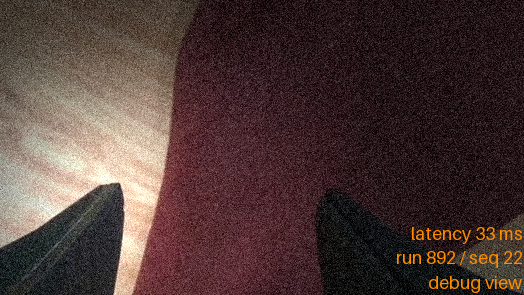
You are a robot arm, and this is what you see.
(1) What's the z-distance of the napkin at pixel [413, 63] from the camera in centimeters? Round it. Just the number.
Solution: 22
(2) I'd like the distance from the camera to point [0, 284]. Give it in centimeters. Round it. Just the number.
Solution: 8
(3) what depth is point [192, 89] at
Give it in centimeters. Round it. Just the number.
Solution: 21
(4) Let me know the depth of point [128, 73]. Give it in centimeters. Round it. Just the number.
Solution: 20
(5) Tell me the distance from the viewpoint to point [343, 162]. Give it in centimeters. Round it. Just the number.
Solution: 22
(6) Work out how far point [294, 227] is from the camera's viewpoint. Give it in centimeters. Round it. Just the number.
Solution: 21
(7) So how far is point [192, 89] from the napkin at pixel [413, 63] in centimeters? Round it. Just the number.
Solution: 9
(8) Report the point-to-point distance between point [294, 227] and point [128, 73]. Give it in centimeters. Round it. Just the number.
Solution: 8
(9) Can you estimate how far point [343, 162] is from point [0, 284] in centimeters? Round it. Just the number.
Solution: 15
